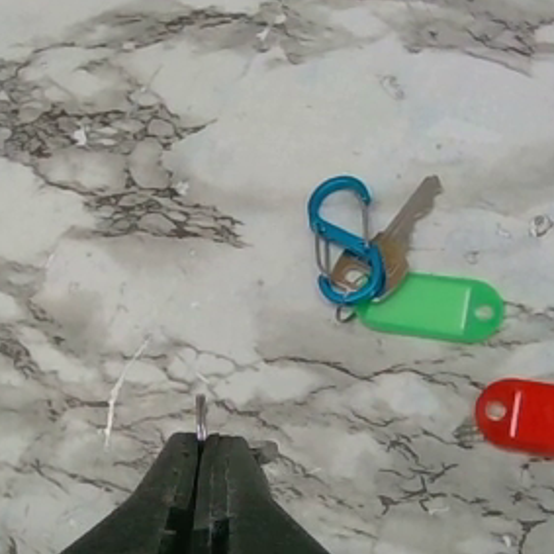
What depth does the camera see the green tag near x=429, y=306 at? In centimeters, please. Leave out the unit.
25.4
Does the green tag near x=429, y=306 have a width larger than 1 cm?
yep
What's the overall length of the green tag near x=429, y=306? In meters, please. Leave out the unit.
0.038
